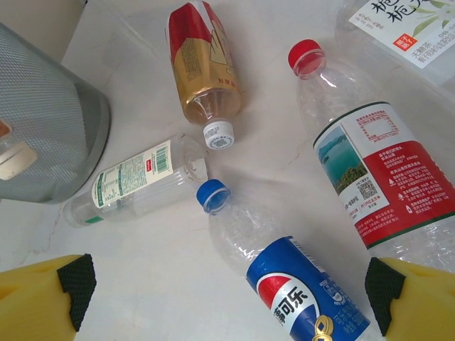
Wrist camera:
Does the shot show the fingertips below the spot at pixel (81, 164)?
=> Yes.
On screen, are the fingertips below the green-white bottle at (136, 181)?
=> Yes.
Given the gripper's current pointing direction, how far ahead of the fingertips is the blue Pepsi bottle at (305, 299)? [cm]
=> 5.5 cm.
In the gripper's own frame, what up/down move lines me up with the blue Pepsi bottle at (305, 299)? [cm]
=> Down 8.3 cm.
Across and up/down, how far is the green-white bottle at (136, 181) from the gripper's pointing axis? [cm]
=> Left 9.4 cm, down 6.4 cm.
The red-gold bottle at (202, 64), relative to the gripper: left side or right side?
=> Left.
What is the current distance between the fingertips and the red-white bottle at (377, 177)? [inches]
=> 5.4 in.
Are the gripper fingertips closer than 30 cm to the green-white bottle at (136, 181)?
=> Yes.
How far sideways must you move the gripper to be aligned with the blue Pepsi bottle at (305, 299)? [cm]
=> Right 4.9 cm.
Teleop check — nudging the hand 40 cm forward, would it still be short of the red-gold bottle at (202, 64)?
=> No.
